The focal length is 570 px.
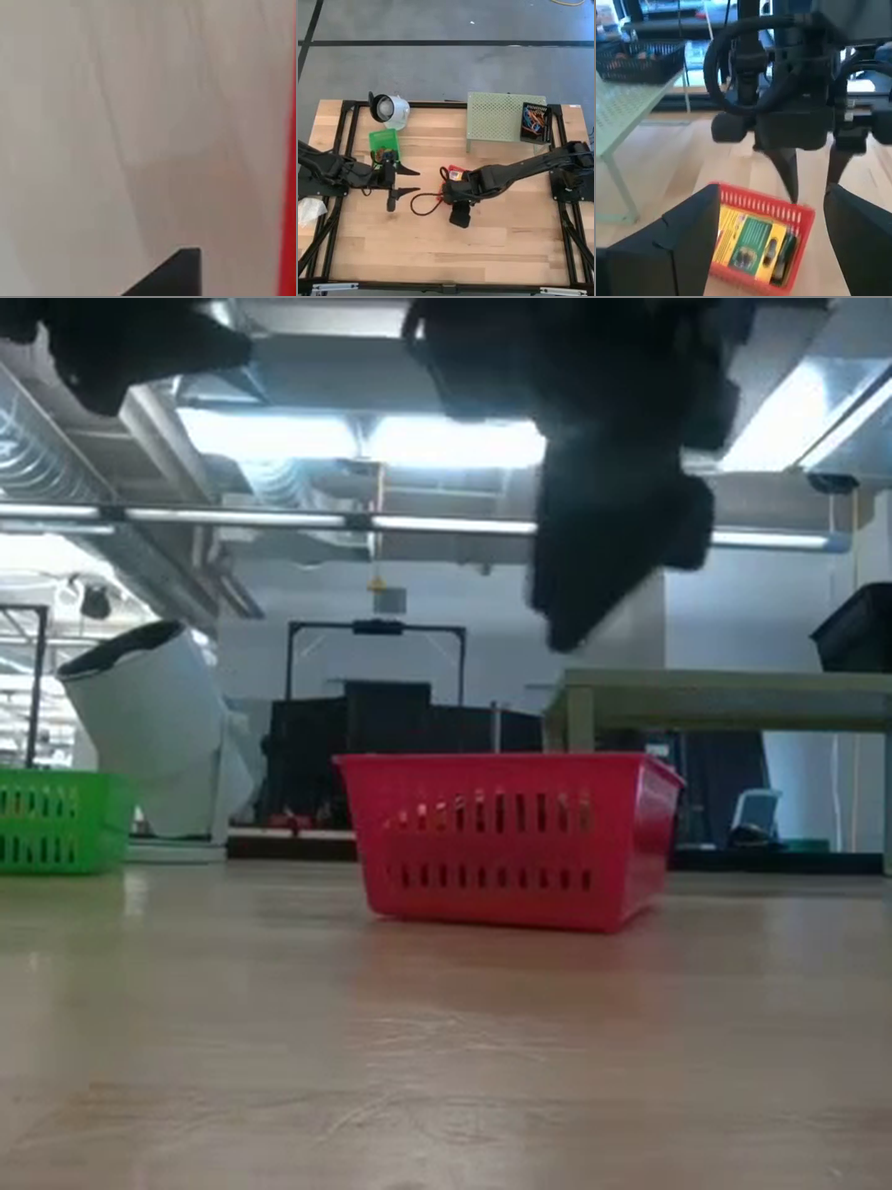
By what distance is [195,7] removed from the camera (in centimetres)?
21.0

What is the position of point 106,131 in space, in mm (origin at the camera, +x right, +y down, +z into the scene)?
(-15, -6, 221)

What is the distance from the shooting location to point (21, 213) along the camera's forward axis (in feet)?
0.76

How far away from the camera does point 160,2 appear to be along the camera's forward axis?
215 millimetres

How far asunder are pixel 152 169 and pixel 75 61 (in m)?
0.05

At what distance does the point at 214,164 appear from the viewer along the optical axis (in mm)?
208

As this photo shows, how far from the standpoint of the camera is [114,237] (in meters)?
0.22

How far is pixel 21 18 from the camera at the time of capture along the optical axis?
0.23m

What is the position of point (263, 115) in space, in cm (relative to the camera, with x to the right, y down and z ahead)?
(4.3, -1.2, 20.3)

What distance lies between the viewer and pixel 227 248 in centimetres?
20.7

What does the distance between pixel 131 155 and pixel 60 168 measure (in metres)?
0.03

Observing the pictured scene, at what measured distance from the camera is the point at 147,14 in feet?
0.71

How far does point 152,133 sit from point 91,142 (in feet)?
0.08

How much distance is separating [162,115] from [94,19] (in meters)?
0.04

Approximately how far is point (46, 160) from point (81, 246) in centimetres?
3.6

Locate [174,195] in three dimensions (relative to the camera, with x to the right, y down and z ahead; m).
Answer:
(0.011, 0.018, 0.213)

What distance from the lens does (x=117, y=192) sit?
0.722ft
